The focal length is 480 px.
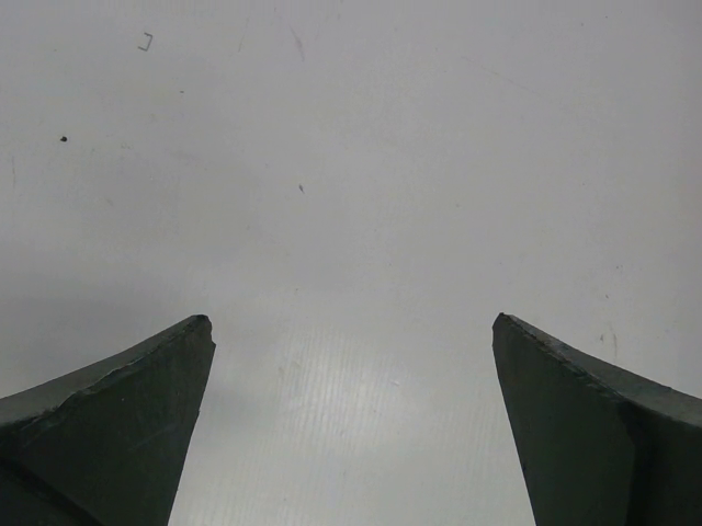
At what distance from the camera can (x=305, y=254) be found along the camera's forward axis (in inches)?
13.86

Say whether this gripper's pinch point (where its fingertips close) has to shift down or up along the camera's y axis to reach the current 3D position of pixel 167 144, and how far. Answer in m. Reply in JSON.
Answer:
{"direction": "up", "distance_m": 0.103}

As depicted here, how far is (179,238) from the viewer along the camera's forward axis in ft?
1.064

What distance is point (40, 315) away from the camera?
289mm

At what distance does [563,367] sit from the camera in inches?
3.90

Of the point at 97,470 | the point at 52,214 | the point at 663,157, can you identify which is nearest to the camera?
the point at 97,470

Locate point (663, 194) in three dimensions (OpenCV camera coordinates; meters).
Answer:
(0.323, -0.071, 0.485)

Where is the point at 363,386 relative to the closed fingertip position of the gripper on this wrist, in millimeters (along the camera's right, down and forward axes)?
(9, 70, 201)

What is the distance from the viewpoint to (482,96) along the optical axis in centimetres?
43.2

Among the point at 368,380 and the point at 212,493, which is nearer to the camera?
the point at 212,493

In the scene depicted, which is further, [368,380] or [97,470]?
[368,380]

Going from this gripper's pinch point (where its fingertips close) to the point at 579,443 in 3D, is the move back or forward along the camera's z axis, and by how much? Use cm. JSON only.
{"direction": "back", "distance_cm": 5.7}

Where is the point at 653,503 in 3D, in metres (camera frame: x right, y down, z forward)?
(0.045, 0.036, 0.068)

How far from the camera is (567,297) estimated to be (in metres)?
0.422

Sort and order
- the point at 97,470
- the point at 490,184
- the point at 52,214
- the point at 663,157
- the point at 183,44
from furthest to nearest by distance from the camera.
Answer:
the point at 663,157, the point at 490,184, the point at 183,44, the point at 52,214, the point at 97,470

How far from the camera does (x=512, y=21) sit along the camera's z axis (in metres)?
0.463

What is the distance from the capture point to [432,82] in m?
0.417

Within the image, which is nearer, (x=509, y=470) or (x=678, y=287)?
(x=509, y=470)

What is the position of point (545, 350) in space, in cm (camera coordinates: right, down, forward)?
(4.5, 2.0, 11.0)

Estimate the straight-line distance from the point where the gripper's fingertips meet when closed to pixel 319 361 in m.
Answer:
0.201

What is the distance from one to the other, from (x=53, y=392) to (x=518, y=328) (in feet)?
0.358

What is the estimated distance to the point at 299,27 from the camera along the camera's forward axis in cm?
38.6

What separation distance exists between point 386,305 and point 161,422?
26.5cm

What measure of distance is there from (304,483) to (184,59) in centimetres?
31.4

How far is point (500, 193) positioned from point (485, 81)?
10.8cm

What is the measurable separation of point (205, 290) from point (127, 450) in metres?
0.237

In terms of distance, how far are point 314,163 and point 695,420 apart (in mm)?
324
